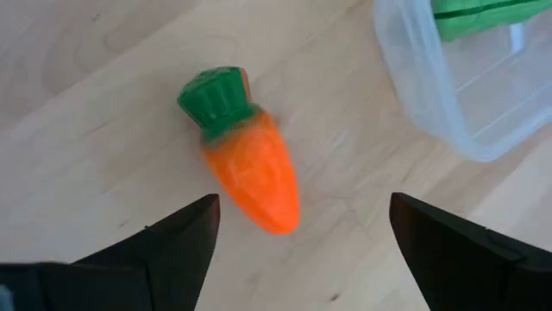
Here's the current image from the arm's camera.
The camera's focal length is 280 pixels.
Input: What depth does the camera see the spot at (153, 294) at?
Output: In camera coordinates, the spot at (153, 294) has a depth of 6.1 centimeters.
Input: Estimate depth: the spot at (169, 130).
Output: By my estimate, the spot at (169, 130) is 14.8 centimeters from the camera.
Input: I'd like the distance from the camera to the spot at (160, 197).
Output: In camera coordinates, the spot at (160, 197) has a depth of 15.2 centimeters.
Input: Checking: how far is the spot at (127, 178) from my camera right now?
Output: The spot at (127, 178) lies at roughly 14.5 centimeters from the camera.
